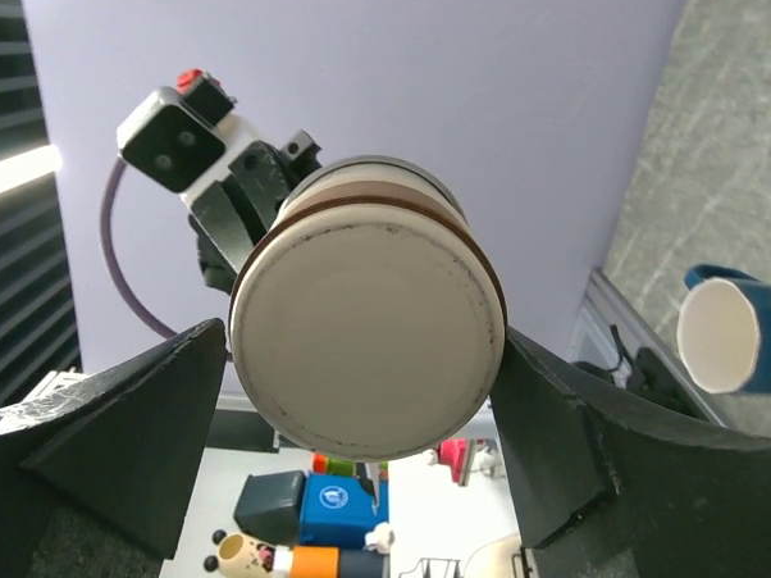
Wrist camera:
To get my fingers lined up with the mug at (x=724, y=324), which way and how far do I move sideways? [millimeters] right: 260 millimeters
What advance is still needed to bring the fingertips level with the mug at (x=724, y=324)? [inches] about 4.7 inches
